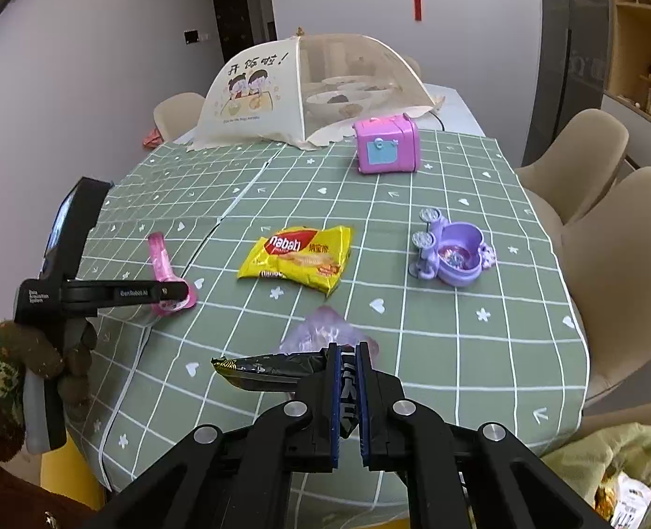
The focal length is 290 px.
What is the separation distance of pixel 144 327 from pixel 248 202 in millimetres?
227

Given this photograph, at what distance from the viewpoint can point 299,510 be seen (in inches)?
5.52

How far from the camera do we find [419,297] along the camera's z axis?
25.7cm

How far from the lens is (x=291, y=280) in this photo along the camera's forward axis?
0.957ft

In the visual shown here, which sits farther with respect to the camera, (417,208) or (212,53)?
(212,53)

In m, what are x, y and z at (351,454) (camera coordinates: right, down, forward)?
(0.016, 0.129, 0.167)

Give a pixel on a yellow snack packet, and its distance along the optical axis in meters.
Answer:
(298,258), 0.292 meters

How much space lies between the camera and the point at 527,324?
0.215 metres

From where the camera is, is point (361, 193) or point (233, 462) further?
point (361, 193)

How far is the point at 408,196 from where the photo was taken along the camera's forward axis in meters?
0.374

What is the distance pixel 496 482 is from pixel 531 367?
0.200 m

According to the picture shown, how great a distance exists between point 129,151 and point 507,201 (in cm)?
253.0

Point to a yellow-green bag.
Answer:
(628, 467)

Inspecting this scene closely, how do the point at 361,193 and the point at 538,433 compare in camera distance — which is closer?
the point at 538,433

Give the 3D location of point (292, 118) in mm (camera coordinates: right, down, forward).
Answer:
(-69, -293, 526)

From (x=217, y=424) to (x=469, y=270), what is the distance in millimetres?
248

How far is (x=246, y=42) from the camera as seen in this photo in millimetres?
3057

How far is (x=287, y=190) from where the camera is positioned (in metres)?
0.420

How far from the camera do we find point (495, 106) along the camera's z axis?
1.508 metres
